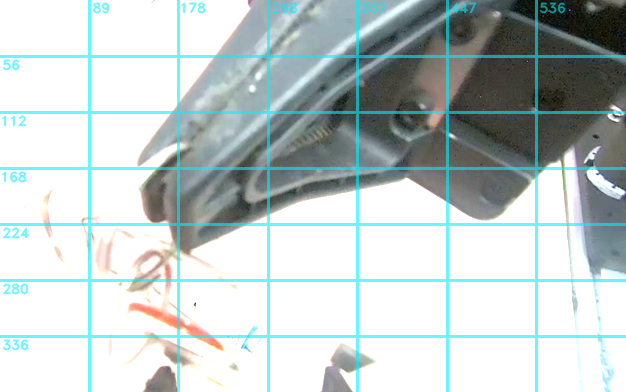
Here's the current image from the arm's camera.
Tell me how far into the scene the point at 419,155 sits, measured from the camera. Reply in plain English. The point at 419,155 has a depth from the camera of 110 mm.
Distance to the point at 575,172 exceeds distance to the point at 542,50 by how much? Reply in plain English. With the point at 542,50 set to zero depth, the point at 575,172 sits at 345 mm.
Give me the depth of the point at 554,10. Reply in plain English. Measured from the camera, the point at 554,10 is 92 mm away.
